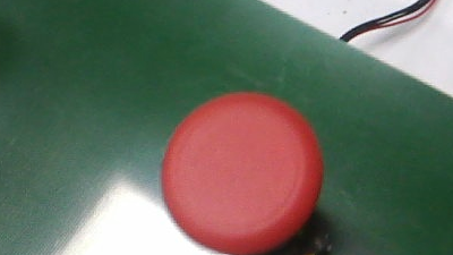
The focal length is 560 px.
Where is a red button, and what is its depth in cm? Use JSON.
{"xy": [241, 164], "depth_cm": 12.8}
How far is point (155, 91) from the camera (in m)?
0.219
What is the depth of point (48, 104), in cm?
22.1
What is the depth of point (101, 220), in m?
0.204
